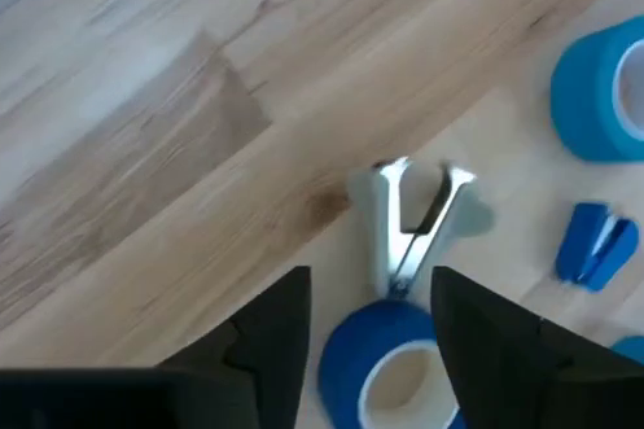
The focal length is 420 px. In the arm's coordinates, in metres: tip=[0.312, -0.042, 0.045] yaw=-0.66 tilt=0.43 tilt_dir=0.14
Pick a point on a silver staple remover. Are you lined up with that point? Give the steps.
Silver staple remover: at (394, 246)
Spot straight below the gripper: (316, 252)
Offset right in the picture ≈ 0.026 m
Offset up in the picture ≈ 0.004 m
Picture right, in the arm's axes = (cos(yaw), sin(yaw)) = (cos(-0.66), sin(-0.66)) = (0.790, -0.613)
Picture up, in the arm's axes = (-sin(yaw), cos(yaw)) = (0.613, 0.790)
Move = offset right * picture right + offset up * picture up = 0.026 * (0.790, -0.613) + 0.004 * (0.613, 0.790) = (0.023, -0.013) m
Goal = tip + move = (0.312, -0.042) + (0.023, -0.013) = (0.335, -0.055) m
Distance to move = sqrt(0.023^2 + (-0.013)^2) = 0.026 m
Lined up (within 0.02 m)? 0.026 >= 0.02, so no
